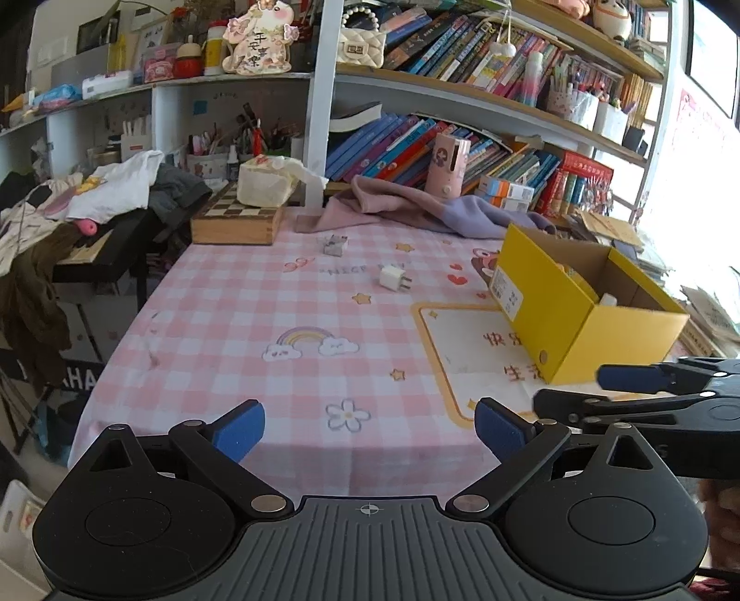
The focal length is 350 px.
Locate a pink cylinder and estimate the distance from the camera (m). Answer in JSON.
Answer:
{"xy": [447, 160], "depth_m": 0.699}

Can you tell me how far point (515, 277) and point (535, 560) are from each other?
0.454 meters

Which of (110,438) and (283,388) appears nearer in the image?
(110,438)

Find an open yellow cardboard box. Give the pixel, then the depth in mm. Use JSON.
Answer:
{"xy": [578, 324], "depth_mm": 320}

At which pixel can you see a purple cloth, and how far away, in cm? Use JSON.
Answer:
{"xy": [416, 213], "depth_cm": 69.9}

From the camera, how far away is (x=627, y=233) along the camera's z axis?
2.275ft

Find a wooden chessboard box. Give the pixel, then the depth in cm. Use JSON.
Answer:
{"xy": [236, 222], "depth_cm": 52.3}

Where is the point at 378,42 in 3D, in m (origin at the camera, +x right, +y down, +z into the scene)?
(0.013, -0.572, 0.544)

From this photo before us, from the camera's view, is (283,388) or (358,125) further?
(358,125)

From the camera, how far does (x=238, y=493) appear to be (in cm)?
6.1

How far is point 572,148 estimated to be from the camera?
940 millimetres

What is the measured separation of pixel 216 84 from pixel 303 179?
584 mm

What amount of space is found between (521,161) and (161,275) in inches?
43.45

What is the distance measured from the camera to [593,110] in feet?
2.033

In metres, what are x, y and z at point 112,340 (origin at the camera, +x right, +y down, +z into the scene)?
(-0.911, 0.073, 0.963)

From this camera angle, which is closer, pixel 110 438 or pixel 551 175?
pixel 110 438

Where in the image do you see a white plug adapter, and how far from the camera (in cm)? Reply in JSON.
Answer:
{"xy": [394, 280], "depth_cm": 47.9}

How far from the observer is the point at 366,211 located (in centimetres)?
64.8

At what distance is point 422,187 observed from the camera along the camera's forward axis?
0.812 metres

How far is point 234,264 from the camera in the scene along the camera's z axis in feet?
1.607

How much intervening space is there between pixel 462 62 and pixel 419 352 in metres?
0.709

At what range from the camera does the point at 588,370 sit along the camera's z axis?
0.360 meters
